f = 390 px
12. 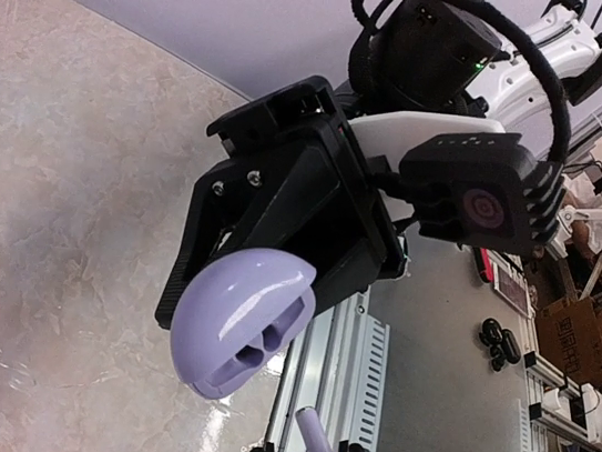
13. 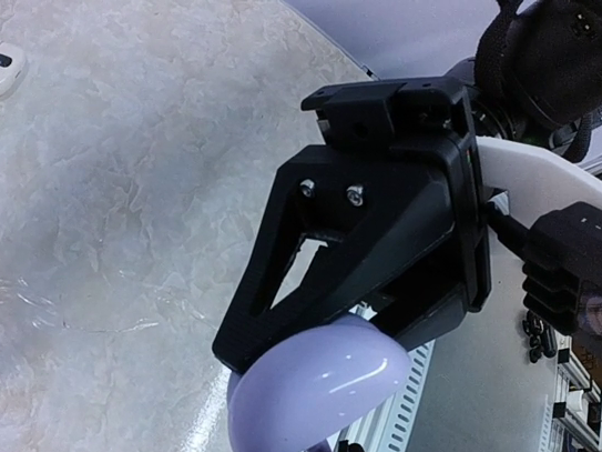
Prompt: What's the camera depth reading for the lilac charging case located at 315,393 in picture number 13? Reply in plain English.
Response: Its depth is about 3.1 inches.

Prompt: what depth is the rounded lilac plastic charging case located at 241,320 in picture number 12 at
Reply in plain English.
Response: It's 3.6 inches away.

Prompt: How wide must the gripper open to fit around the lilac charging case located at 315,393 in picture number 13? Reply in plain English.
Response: The lilac charging case located at 315,393 in picture number 13: about 0.9 inches.

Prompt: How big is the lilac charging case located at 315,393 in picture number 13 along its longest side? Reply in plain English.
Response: I'd put the lilac charging case located at 315,393 in picture number 13 at 1.6 inches.

